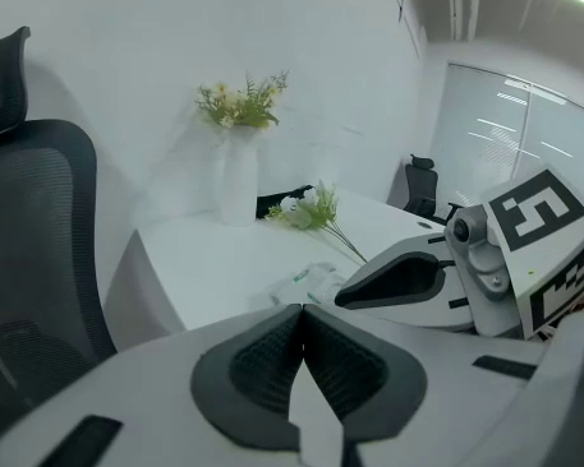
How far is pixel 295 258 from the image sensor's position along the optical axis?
1.277ft

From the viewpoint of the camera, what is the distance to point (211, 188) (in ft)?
1.586

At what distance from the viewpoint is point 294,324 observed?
0.102 metres

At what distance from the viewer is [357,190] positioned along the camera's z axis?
124.2 centimetres

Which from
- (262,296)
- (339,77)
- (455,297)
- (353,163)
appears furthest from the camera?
(353,163)

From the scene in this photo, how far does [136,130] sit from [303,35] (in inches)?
22.21

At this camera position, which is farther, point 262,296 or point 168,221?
point 168,221

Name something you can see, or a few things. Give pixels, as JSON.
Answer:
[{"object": "pack", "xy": [302, 281]}]

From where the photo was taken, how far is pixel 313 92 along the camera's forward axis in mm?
582

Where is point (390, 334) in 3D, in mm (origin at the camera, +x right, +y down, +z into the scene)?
(38, 42, 68)

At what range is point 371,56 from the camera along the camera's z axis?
0.721 metres

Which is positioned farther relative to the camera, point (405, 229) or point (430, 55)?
point (430, 55)

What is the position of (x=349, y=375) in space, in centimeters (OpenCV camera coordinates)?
(2.3, 5.9, 6.9)

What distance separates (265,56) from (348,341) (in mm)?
614

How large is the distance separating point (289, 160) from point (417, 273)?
23.71 inches

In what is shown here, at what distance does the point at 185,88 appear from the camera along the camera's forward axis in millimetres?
315

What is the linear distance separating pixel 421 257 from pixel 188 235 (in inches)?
16.37

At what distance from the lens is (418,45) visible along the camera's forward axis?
116.3cm
